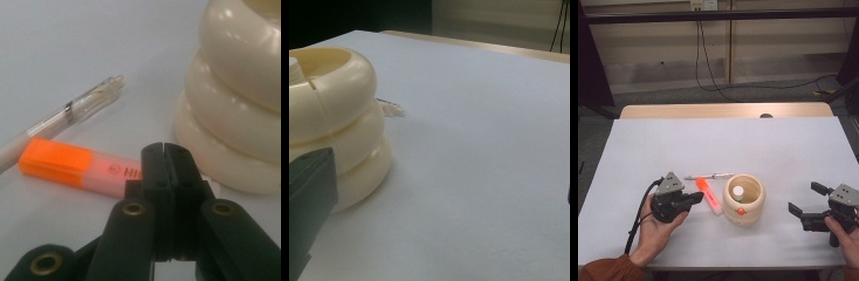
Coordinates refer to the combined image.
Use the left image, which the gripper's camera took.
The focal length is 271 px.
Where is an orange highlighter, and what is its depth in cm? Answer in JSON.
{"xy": [81, 166], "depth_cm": 16.0}
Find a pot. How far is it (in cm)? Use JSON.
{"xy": [276, 98], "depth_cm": 12.0}
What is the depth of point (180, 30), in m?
0.312
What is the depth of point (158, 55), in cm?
27.2
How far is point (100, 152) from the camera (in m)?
0.186
